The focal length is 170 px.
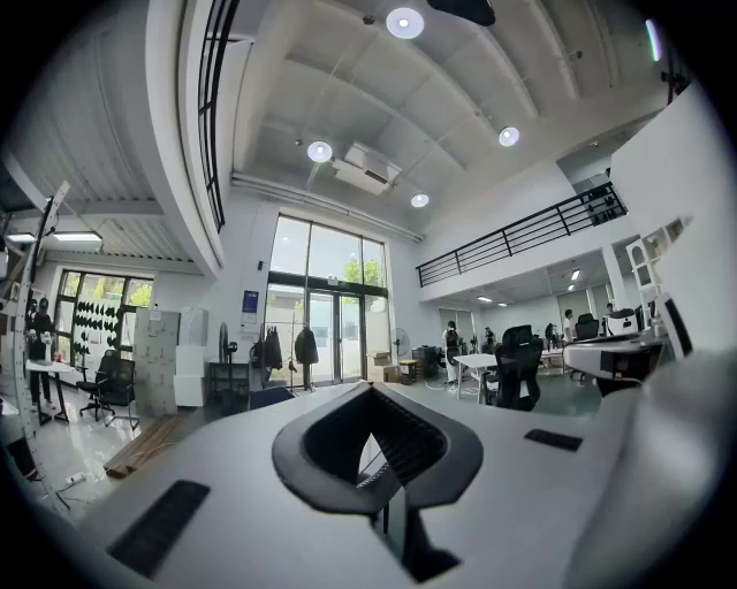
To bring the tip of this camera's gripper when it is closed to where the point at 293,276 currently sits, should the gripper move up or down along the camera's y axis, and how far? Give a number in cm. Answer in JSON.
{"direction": "up", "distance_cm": 57.9}

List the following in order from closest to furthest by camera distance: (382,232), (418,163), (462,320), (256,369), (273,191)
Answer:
(256,369), (273,191), (418,163), (382,232), (462,320)

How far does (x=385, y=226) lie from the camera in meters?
5.537

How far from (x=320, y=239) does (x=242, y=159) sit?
287.2 centimetres

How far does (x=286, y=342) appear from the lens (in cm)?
364.3

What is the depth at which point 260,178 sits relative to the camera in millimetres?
3361

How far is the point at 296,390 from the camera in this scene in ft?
11.358

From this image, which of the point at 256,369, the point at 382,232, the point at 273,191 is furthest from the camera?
the point at 382,232

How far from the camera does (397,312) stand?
214.50 inches

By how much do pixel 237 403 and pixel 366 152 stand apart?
5.933 meters

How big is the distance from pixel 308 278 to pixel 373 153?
352.3cm

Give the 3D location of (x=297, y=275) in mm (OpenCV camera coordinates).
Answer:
(-1755, -561, 4129)

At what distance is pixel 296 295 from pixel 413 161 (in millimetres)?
5077

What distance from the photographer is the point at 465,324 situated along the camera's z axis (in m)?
7.786

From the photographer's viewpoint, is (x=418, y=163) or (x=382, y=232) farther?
(x=382, y=232)

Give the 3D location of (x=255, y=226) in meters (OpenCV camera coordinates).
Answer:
(-2.713, -1.732, 3.571)

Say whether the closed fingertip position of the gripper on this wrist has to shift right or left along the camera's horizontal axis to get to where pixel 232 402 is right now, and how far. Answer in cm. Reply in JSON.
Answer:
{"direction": "left", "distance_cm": 226.6}

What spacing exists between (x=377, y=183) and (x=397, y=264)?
2691 millimetres

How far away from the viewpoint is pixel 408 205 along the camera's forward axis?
5.971 metres

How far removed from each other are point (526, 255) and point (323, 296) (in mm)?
5290

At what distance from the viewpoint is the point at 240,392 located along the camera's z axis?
8.385 ft

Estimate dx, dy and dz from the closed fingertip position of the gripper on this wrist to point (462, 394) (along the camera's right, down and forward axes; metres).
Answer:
(1.817, 1.817, 2.785)

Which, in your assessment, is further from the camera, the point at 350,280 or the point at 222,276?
the point at 350,280

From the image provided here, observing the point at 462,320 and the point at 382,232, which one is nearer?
the point at 382,232

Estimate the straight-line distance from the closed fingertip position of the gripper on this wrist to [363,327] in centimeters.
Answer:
488.6

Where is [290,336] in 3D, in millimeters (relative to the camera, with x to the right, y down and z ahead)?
(-1771, 881, 3736)

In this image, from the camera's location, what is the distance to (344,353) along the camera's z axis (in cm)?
446.3
